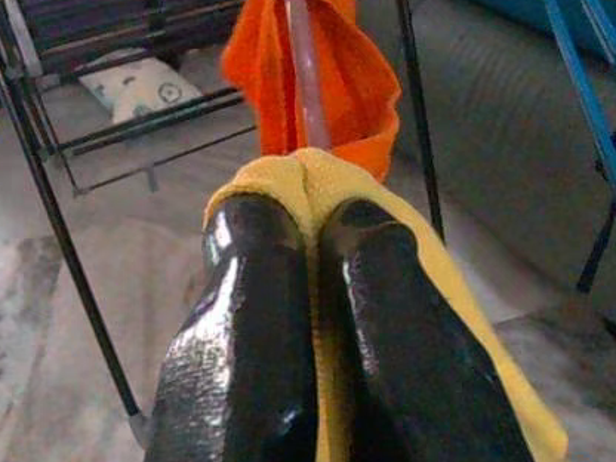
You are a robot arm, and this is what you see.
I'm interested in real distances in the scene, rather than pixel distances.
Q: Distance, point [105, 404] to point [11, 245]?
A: ~17 in
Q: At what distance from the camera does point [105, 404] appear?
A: ~36 in
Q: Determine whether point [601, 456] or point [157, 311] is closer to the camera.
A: point [601, 456]
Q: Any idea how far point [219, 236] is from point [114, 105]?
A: ~56 in
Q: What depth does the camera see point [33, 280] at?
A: ~42 in
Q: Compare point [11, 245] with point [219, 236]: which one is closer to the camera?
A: point [219, 236]
